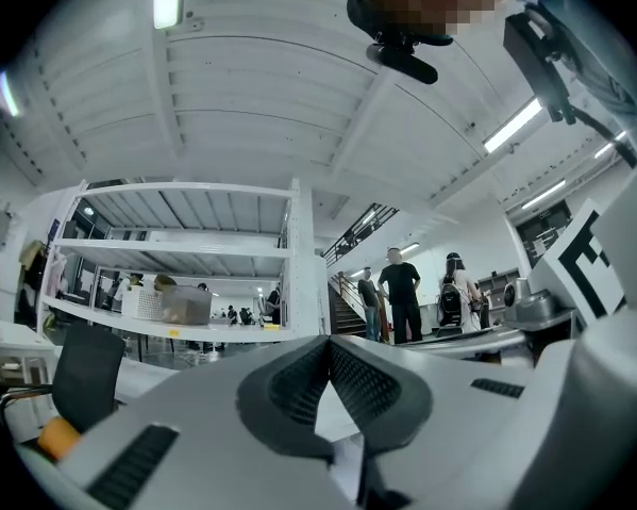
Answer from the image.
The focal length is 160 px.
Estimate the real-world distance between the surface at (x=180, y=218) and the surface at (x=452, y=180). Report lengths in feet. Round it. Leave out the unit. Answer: 12
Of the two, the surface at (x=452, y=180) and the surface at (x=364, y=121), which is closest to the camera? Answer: surface at (x=364, y=121)
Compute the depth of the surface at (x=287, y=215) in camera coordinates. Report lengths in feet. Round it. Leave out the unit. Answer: 4
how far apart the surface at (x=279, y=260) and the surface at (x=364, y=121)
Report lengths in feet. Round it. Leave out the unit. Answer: 5
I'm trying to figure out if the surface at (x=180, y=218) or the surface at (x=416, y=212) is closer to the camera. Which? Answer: surface at (x=180, y=218)
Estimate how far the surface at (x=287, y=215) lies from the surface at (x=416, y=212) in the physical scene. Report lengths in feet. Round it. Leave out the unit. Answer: 8
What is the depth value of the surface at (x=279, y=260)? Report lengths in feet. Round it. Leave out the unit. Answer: 3
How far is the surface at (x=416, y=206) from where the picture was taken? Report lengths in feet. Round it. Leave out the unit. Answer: 8
